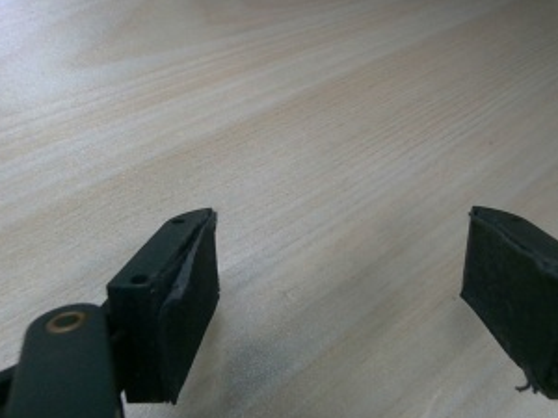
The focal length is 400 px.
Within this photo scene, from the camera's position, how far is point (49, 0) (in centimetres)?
16.8

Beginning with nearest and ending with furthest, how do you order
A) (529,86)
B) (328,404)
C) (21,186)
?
(328,404)
(21,186)
(529,86)

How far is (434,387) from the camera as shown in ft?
0.362

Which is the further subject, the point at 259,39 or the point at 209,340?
the point at 259,39

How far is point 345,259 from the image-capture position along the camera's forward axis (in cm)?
12.7

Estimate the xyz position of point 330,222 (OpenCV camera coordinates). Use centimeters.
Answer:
(1.7, 0.4, 13.2)

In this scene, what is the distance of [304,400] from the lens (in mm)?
106

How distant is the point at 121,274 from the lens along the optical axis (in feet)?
0.223

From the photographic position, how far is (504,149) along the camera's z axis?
155 mm

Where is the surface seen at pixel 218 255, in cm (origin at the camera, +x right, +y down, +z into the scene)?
(-1.8, 1.4, 12.3)

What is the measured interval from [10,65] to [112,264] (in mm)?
88

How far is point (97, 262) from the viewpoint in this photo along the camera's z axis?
0.388 ft

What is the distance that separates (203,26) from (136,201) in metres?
0.086

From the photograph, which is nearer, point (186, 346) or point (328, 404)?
point (186, 346)

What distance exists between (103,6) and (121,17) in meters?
0.010

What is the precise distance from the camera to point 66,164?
0.435ft

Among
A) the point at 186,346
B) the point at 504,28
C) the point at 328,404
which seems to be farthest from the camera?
the point at 504,28

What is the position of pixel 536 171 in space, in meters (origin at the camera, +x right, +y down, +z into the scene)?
(0.102, -0.015, 0.152)

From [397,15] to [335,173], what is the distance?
101mm

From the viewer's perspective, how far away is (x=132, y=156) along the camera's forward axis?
13.6cm

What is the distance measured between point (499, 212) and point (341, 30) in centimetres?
12.5

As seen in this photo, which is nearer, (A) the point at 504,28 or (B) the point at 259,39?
(B) the point at 259,39
